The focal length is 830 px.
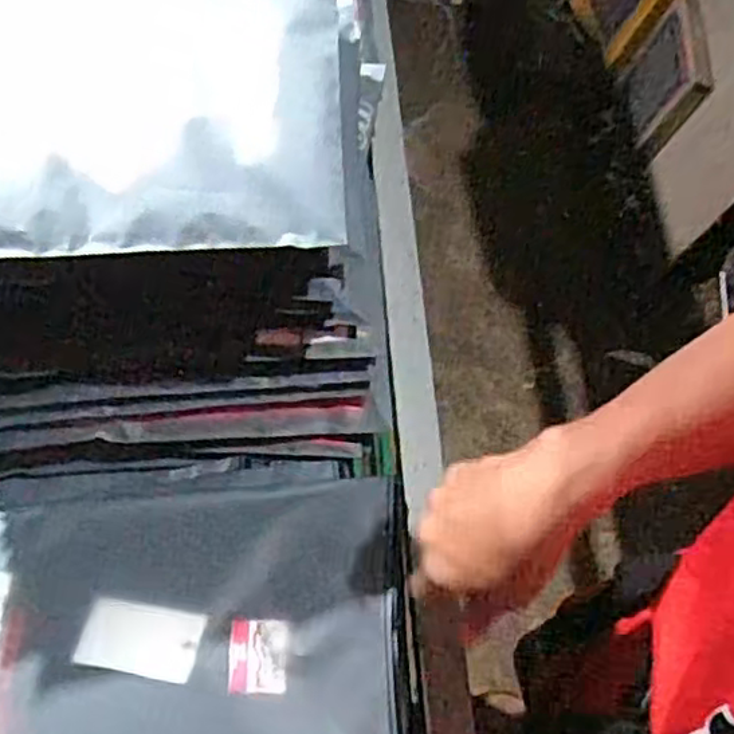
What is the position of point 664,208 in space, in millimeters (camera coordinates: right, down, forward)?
(597, -316, 1691)

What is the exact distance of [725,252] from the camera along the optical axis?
165.8cm

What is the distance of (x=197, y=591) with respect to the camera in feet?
1.91

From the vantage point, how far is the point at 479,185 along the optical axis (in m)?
1.87

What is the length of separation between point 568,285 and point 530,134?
1.965ft

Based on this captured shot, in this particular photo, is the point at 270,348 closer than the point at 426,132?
Yes

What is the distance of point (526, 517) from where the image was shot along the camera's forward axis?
45.0cm

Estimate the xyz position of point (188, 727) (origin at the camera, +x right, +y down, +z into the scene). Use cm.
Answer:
(-11.9, 24.1, 53.7)

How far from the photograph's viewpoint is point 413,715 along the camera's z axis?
533mm

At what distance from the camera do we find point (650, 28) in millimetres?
1975

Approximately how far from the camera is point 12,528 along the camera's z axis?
63.6 cm

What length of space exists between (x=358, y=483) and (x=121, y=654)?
20.7 cm

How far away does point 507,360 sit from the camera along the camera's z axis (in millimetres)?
1688

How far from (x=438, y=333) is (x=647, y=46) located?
87.5 centimetres

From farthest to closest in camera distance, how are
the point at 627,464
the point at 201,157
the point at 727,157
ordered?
1. the point at 727,157
2. the point at 201,157
3. the point at 627,464

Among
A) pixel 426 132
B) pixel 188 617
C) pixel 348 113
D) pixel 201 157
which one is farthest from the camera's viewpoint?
pixel 426 132

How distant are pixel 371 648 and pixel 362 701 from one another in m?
0.03

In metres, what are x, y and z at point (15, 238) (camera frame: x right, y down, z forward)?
(-0.205, -0.074, 0.479)

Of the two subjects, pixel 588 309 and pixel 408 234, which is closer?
pixel 408 234

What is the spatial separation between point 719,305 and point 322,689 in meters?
1.41

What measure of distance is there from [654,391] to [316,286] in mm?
223

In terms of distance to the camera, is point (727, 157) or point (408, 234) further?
point (727, 157)

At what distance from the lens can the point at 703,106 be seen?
172.1cm
